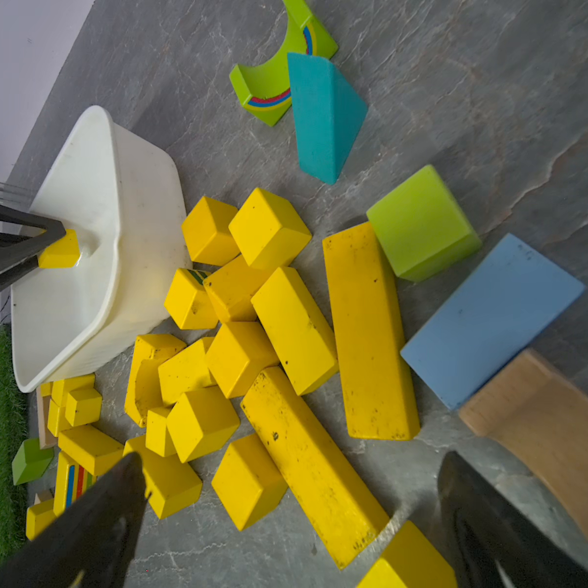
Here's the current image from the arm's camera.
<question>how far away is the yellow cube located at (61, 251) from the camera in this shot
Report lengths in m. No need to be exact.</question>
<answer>It's about 0.31 metres away.</answer>
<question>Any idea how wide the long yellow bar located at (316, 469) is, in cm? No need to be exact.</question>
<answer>About 3 centimetres, judging by the image.</answer>
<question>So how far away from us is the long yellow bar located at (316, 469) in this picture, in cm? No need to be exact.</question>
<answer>16 centimetres or so.</answer>
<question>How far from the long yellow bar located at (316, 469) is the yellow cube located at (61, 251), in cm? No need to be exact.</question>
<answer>That's roughly 30 centimetres.</answer>
